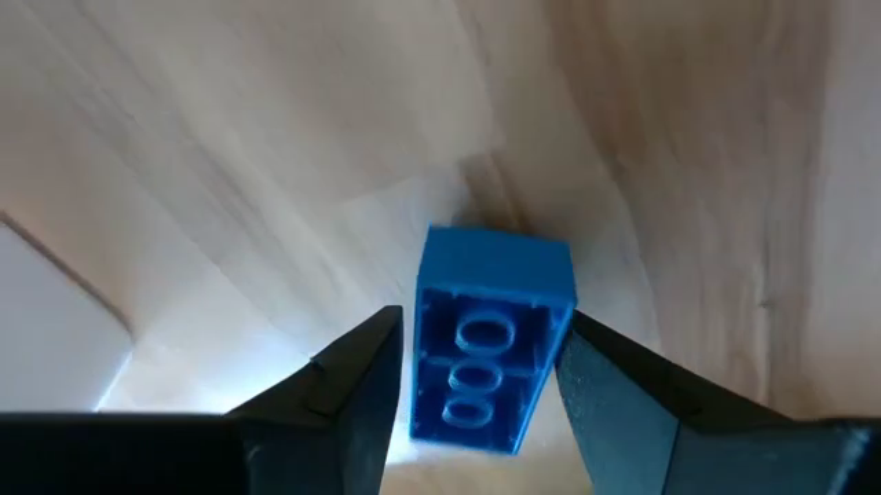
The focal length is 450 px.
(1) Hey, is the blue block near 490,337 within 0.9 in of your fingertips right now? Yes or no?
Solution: Yes
